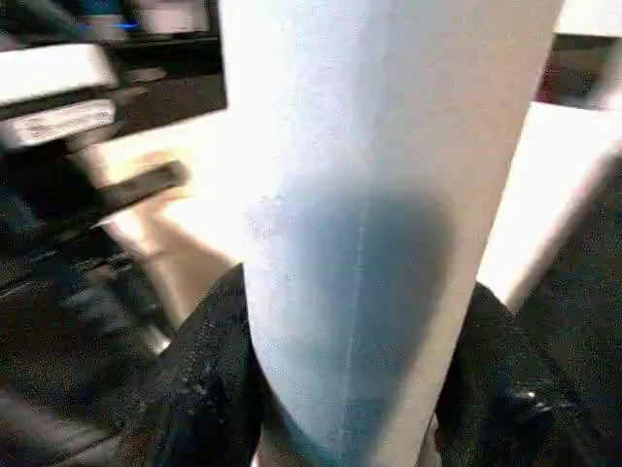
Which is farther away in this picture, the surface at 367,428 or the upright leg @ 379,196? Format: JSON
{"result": "surface at 367,428"}
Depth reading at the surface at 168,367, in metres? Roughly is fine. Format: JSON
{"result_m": 0.06}
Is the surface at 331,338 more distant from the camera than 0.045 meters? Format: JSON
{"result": true}
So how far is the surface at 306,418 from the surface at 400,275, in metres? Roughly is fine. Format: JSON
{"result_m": 0.03}
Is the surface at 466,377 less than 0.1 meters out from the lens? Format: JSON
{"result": true}
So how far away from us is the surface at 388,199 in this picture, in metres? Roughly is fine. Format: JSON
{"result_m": 0.05}
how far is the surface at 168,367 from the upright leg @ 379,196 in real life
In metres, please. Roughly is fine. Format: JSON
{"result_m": 0.04}
